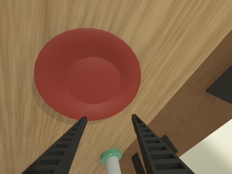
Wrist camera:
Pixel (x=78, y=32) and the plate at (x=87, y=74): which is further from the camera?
plate at (x=87, y=74)
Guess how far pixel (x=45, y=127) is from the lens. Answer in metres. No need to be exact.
0.21
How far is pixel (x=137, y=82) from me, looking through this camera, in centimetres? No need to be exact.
19
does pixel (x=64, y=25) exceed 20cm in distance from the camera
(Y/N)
N
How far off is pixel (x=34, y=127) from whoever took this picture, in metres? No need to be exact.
0.21
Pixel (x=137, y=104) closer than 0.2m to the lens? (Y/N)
N
